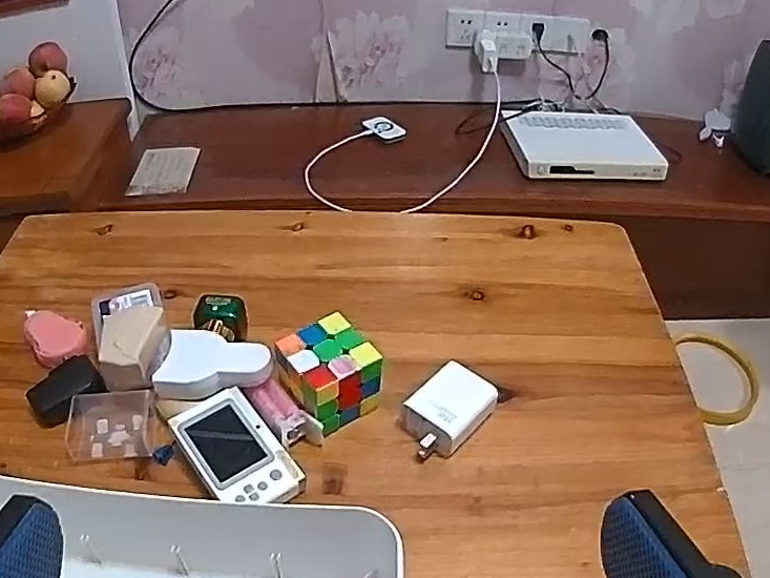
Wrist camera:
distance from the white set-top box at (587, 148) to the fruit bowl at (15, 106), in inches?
about 45.1in
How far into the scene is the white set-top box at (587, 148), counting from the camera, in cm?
about 122.3cm
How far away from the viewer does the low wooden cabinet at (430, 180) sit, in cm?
about 121.6cm
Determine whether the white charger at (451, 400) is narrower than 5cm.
no
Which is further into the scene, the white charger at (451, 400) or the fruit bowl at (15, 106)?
the fruit bowl
